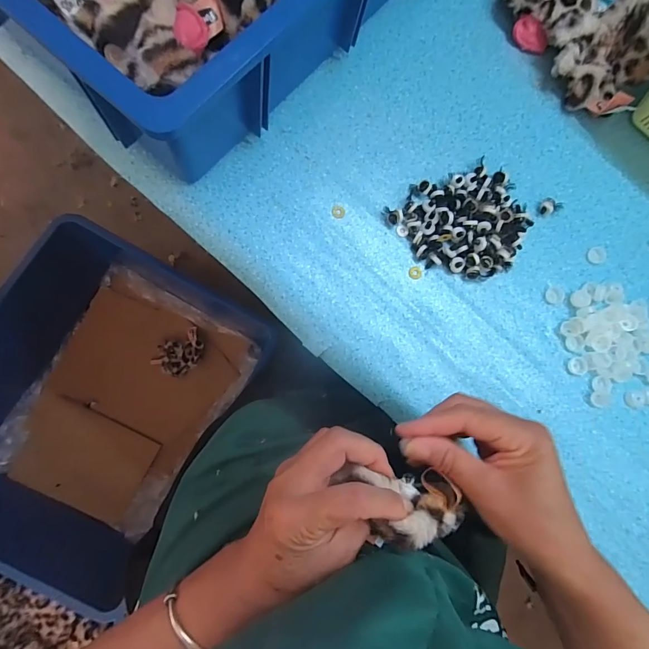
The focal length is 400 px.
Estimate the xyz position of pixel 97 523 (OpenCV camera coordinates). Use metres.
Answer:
(-0.534, 0.468, 0.933)

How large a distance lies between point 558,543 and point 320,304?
235 millimetres

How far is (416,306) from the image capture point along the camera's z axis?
1.175 feet

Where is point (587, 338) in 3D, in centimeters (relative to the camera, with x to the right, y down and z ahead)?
(24.4, 1.3, 36.8)

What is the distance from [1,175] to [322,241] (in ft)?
3.536

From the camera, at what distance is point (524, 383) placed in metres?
0.361

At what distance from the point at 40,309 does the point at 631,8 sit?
1047 mm

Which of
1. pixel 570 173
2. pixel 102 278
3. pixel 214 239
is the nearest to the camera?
pixel 214 239

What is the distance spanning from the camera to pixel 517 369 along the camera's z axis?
14.24 inches

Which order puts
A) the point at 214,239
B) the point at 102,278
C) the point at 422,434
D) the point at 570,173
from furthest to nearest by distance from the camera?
the point at 102,278
the point at 570,173
the point at 214,239
the point at 422,434

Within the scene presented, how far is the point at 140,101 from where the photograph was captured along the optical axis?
23.6cm

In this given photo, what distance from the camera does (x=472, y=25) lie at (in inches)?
16.00

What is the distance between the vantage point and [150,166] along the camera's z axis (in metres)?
0.342

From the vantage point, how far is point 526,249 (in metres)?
0.382

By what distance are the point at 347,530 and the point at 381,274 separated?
0.686 ft

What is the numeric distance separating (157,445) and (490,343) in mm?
887

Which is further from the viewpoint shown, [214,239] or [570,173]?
[570,173]

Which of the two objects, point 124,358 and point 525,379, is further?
point 124,358

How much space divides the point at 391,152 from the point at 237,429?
327 mm

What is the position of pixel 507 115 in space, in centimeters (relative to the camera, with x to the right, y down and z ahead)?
(18.4, -21.0, 39.9)

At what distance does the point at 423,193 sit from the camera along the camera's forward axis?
14.49 inches

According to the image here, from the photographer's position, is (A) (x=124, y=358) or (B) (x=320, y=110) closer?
(B) (x=320, y=110)

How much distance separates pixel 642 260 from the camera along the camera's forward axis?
394 millimetres
